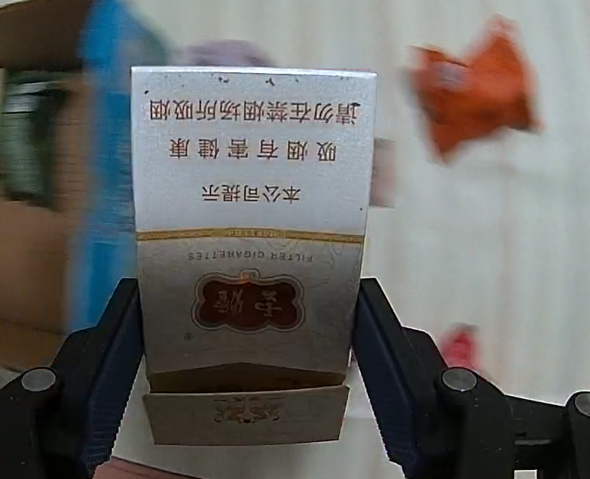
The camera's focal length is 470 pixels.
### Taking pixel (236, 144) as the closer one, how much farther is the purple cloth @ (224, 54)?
Approx. 0.201 m.

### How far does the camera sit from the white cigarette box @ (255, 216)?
Approx. 0.099 m.

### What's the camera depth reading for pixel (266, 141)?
Approx. 0.094 m.

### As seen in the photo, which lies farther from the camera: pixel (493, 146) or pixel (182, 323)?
Pixel (493, 146).

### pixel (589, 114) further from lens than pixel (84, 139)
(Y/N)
N.

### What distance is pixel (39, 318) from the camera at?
Approx. 0.305 m.

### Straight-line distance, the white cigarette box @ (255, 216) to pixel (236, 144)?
Approx. 0.016 m.

